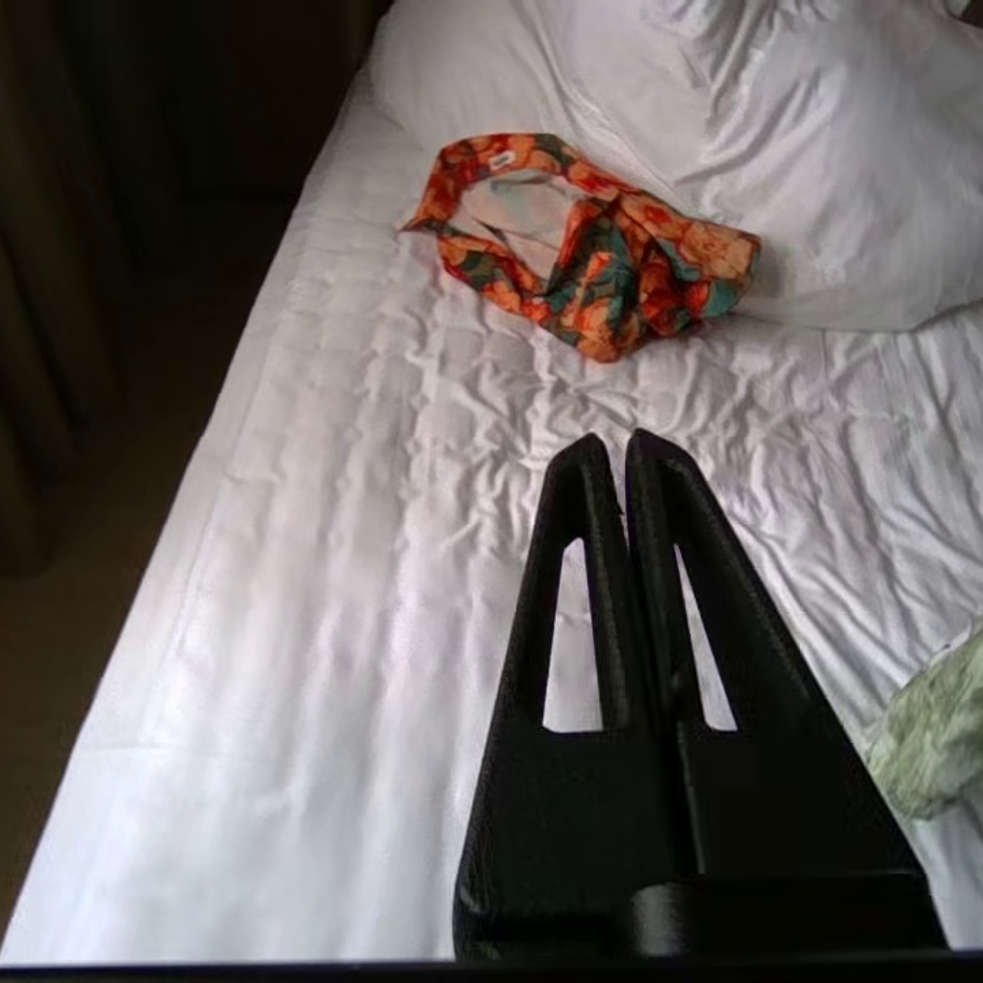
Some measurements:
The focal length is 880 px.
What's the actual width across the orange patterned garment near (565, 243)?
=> 20.4 centimetres
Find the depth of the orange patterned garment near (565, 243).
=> 102.6 centimetres
